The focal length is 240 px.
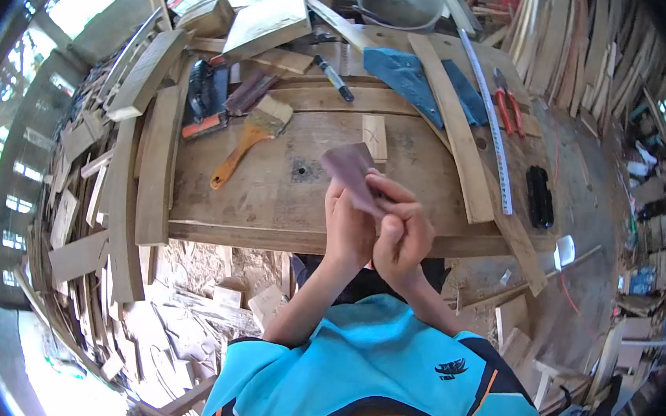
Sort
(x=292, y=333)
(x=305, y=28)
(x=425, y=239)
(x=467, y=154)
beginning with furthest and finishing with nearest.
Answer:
(x=305, y=28), (x=467, y=154), (x=292, y=333), (x=425, y=239)

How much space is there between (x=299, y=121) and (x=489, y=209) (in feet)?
1.080

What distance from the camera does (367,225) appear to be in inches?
9.32

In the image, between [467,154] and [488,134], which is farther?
[488,134]

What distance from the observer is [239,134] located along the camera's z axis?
0.387 metres

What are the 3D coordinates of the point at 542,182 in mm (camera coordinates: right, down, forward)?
(374, -45, 311)

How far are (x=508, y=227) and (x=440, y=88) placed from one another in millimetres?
261

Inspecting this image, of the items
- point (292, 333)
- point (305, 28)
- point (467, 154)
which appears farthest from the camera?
point (305, 28)

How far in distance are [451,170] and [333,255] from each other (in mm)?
245

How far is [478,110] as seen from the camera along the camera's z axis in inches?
14.35

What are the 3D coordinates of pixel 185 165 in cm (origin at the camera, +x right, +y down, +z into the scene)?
(-27.3, -7.9, 38.5)

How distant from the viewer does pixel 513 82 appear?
38.4 centimetres

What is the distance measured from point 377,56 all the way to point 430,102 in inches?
5.22

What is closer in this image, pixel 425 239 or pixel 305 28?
pixel 425 239

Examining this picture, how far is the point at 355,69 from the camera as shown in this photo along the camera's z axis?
0.416 m

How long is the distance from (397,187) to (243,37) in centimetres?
43.9

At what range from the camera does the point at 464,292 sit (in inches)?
41.99

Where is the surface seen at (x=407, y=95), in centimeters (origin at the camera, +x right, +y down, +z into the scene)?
(12.8, -19.1, 36.9)

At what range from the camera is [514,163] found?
0.347 meters

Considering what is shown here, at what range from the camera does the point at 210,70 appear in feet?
1.373

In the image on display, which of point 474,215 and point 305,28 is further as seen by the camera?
point 305,28

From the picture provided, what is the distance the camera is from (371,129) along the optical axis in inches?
14.18

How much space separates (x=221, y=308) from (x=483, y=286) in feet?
4.630
